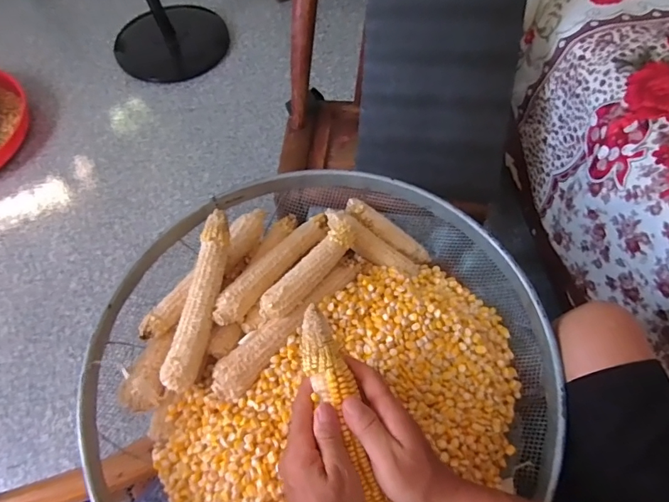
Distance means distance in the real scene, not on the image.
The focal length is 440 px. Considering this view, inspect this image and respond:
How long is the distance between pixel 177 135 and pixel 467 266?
98.6 cm

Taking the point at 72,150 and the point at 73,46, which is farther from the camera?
the point at 73,46

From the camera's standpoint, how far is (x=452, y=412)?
1.550 feet

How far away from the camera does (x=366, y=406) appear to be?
402 millimetres

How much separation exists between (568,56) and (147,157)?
1033 millimetres

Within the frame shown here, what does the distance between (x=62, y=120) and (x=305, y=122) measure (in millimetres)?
892

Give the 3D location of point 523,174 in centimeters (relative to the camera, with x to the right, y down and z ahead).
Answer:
(38.1, -15.3, 88.6)

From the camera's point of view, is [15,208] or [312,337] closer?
[312,337]

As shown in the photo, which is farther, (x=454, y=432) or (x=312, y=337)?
(x=454, y=432)

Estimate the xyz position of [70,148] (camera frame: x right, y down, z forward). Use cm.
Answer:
(-75.0, -29.2, 125.0)

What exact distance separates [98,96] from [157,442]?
3.936ft

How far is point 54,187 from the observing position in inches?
46.47

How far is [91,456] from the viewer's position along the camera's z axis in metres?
0.432

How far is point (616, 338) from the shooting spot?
46.2cm

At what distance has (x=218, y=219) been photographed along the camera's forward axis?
20.70 inches

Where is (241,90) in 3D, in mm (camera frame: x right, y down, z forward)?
(-282, -488, 1338)

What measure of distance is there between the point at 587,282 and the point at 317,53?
1083mm

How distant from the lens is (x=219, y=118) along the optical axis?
1.289 metres

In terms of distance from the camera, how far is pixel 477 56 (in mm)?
690

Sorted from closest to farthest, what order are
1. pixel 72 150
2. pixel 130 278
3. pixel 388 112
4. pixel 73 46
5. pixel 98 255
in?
pixel 130 278
pixel 388 112
pixel 98 255
pixel 72 150
pixel 73 46

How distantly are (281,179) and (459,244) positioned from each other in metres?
0.254

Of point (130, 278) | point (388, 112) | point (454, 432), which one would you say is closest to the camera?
point (454, 432)

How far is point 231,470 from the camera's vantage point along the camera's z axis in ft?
1.482
